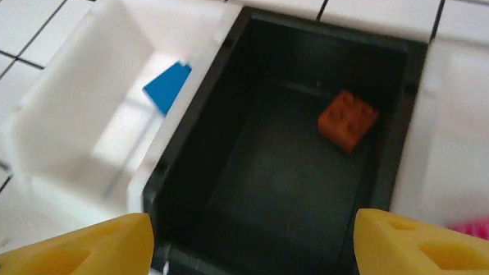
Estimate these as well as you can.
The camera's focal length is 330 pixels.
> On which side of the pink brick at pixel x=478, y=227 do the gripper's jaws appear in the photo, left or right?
left
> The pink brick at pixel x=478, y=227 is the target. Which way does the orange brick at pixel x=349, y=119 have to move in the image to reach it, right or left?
right
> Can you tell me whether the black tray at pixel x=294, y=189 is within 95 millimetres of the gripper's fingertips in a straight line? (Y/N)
N
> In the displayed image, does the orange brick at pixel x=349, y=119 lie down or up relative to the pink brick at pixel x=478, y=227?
up
